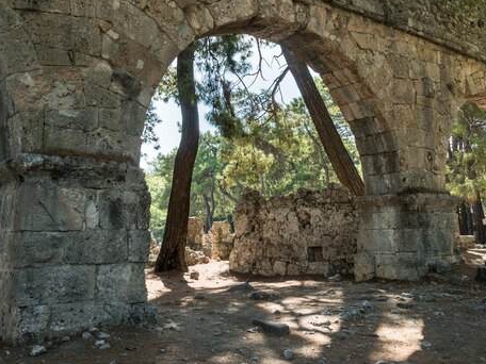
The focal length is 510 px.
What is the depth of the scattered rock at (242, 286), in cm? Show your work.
Opposite edges: (228, 289), (254, 288)
Actual size ≈ 33.9 cm
Size in the image = √((254 − 228)² + (289 − 288)²) = 26 px
Depth = focal length × actual size ÷ size in the image = 510 × 33.9 ÷ 26 = 665.0 cm
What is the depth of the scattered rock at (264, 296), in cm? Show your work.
Opposite edges: (249, 295), (279, 296)
Actual size ≈ 34.4 cm
Size in the image = √((279 − 249)² + (296 − 295)²) = 30 px
Depth = focal length × actual size ÷ size in the image = 510 × 34.4 ÷ 30 = 584.8 cm
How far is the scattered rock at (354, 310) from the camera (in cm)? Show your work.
Opposite edges: (340, 319), (372, 305)
Actual size ≈ 32.6 cm
Size in the image = √((372 − 340)² + (319 − 305)²) = 35 px
Depth = focal length × actual size ÷ size in the image = 510 × 32.6 ÷ 35 = 475.0 cm
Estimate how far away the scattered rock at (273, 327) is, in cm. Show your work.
Opposite edges: (251, 323), (290, 331)
Actual size ≈ 31.0 cm
Size in the image = √((290 − 251)² + (331 − 323)²) = 40 px
Depth = focal length × actual size ÷ size in the image = 510 × 31.0 ÷ 40 = 395.2 cm
